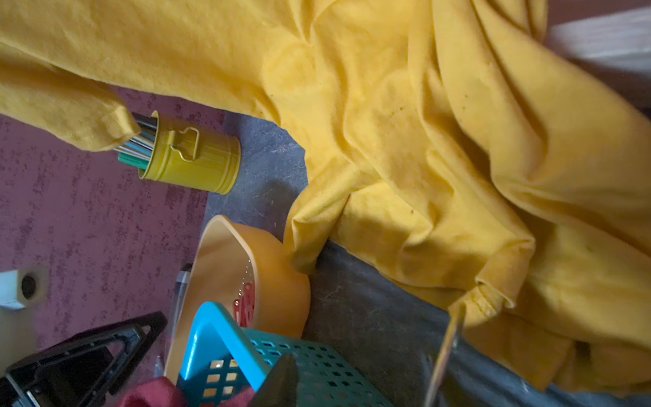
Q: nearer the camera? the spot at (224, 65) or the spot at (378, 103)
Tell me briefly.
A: Going with the spot at (378, 103).
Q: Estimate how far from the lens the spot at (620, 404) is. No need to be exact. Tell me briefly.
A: Looks like 121 millimetres.
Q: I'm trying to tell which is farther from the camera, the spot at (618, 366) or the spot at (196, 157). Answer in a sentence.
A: That's the spot at (196, 157).
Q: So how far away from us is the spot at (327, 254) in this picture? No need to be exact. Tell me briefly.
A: About 288 millimetres from the camera.
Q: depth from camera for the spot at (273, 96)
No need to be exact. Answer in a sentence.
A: The spot at (273, 96) sits about 314 millimetres away.
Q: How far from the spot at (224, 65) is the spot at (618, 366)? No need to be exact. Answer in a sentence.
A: It's about 331 millimetres.
